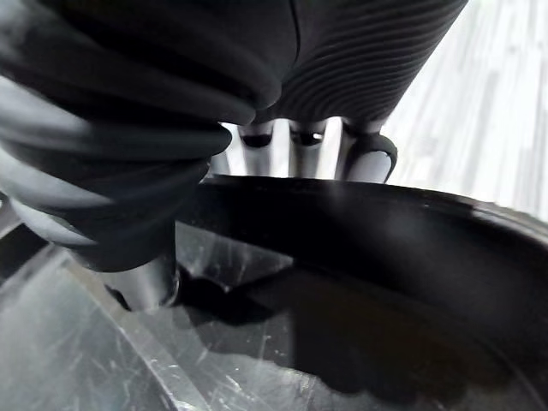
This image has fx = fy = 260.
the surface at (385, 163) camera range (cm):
11
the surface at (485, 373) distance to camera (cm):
7
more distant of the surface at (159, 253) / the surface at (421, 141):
surface at (421, 141)
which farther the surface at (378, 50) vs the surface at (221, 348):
surface at (221, 348)
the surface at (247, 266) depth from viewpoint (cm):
10
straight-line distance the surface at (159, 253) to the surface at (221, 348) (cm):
3
